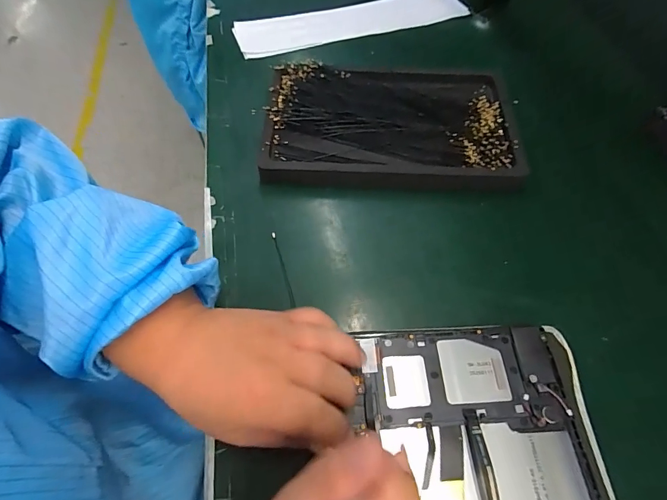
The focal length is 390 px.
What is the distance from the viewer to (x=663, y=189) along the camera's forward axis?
1.163ft

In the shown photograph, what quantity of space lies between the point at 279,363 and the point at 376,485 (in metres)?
0.085

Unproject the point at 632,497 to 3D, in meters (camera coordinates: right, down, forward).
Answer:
(0.185, 0.154, 0.242)

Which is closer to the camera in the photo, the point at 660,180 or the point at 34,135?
the point at 34,135

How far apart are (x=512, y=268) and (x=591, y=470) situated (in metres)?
0.149

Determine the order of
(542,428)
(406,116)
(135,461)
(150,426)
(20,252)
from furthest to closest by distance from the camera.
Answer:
(406,116) > (150,426) > (135,461) > (542,428) > (20,252)

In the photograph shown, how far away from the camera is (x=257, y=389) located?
20.5cm

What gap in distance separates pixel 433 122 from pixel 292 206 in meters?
0.164

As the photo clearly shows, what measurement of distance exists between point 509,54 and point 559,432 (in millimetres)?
435

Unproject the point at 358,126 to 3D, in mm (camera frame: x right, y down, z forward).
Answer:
(25, -123, 390)

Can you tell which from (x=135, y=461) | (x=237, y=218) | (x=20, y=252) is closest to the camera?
(x=20, y=252)

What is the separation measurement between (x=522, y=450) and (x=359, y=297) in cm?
14.8

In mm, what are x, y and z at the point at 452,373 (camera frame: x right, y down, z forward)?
(79, 82, 258)

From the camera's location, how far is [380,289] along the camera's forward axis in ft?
1.043

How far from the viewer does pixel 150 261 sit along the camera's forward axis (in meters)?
0.221

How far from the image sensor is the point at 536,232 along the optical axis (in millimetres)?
337

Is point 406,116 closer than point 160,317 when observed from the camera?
No

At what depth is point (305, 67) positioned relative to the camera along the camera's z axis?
0.427 m

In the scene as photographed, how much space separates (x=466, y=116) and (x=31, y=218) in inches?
14.17

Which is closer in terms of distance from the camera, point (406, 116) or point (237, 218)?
point (237, 218)

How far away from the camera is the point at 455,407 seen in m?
0.247

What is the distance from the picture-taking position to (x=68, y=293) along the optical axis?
20.2 cm

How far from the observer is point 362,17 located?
0.512 m
